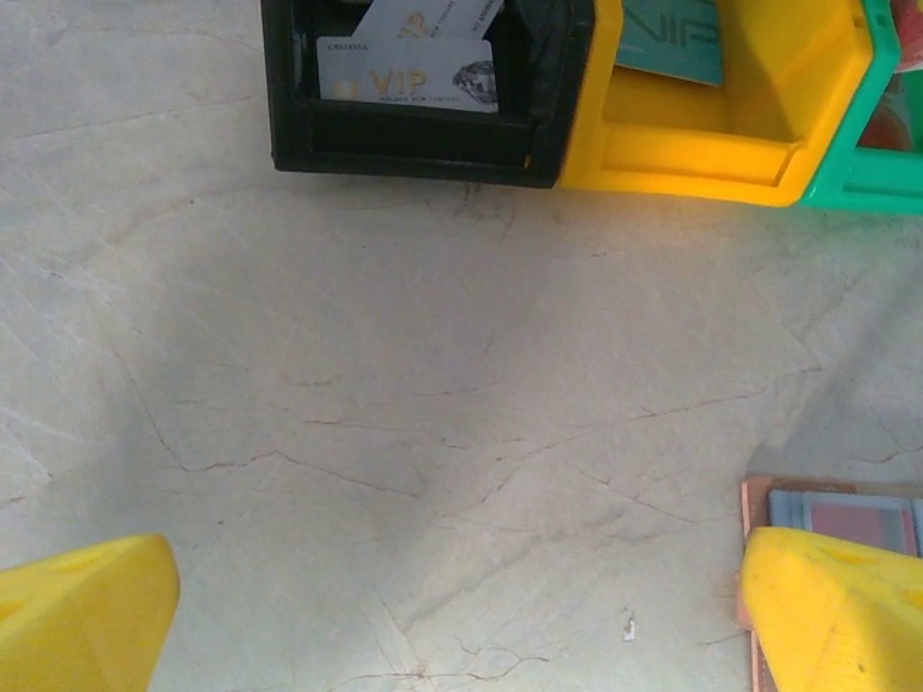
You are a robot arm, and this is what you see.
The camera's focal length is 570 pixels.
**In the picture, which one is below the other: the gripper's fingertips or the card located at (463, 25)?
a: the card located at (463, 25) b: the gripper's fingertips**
b

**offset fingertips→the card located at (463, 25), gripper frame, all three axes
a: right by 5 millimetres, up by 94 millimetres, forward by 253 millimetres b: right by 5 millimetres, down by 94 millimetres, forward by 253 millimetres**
a

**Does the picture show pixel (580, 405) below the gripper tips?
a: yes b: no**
b

